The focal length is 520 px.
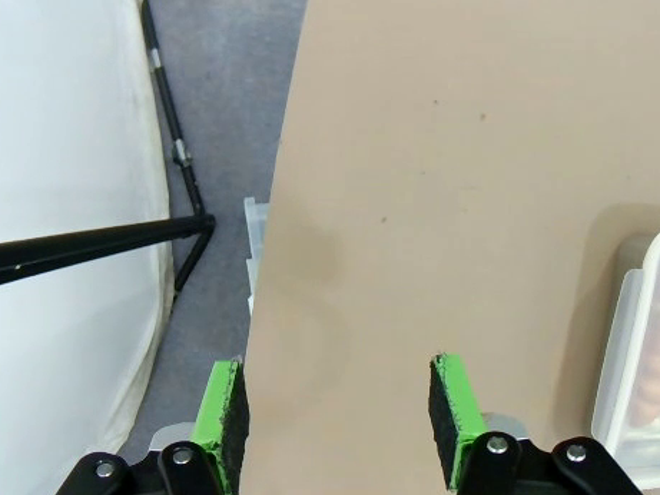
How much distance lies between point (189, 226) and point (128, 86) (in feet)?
1.449

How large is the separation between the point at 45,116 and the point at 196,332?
0.701m

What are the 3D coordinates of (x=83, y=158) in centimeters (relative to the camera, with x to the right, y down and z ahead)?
(-50.9, -18.2, 97.9)

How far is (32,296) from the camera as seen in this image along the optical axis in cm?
81.0

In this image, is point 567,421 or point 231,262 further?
point 231,262

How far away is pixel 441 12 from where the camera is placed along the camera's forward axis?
320mm

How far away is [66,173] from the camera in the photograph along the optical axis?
912 mm

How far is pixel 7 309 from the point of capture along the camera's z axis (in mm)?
753

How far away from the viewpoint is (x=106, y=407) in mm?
1144

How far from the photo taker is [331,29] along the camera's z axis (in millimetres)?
324

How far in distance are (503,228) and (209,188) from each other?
1.055 meters

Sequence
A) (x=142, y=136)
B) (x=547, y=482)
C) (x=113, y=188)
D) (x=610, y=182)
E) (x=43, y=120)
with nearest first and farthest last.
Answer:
(x=547, y=482), (x=610, y=182), (x=43, y=120), (x=113, y=188), (x=142, y=136)

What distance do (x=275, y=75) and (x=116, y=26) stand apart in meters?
0.419

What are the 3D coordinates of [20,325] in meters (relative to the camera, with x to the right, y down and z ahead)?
(-0.542, 0.135, 0.791)

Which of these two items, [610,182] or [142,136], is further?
[142,136]

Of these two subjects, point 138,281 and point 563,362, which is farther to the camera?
point 138,281

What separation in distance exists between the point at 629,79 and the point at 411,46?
0.162m

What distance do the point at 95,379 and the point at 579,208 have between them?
1.072 m

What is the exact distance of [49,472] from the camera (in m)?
0.944

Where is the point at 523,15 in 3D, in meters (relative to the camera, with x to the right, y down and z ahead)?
(0.132, -0.162, 0.317)

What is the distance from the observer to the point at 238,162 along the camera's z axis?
4.183 feet

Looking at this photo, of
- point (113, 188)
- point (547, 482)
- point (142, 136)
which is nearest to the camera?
point (547, 482)

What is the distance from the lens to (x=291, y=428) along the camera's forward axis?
354 millimetres
